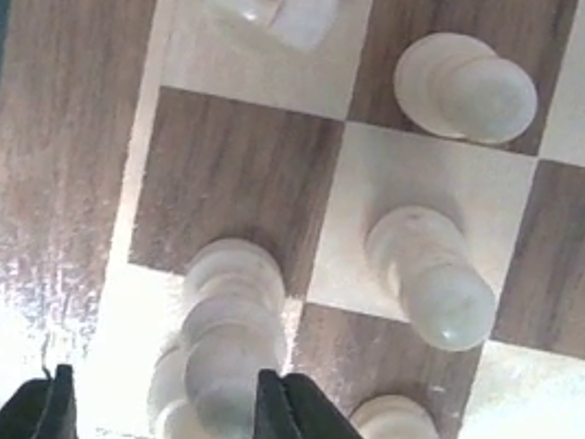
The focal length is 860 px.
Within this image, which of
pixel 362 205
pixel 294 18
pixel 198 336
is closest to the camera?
pixel 294 18

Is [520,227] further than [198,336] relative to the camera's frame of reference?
Yes

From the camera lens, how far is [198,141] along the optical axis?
137 mm

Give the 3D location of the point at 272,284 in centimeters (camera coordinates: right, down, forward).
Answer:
(-0.3, 1.0, 13.7)

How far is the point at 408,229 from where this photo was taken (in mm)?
135

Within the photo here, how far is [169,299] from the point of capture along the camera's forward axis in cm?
14.4

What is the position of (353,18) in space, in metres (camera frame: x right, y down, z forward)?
(0.009, -0.031, 0.133)

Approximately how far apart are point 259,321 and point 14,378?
51mm

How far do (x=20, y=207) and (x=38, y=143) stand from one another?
0.011 metres

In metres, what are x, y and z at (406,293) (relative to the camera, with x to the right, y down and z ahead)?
(0.015, 0.010, 0.122)

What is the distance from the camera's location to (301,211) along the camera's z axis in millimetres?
141

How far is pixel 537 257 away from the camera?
0.476 ft

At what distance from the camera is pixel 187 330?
0.123m

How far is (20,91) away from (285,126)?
0.043 m

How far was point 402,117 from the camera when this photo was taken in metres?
0.137

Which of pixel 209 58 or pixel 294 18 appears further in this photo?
pixel 209 58

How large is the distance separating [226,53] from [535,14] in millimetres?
47

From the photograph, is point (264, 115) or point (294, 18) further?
point (264, 115)

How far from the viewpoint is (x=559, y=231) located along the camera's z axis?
14.4 cm

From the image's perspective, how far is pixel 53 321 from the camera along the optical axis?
0.472 feet

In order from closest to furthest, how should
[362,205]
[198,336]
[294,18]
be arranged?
[294,18] < [198,336] < [362,205]

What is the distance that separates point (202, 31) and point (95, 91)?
2.0cm
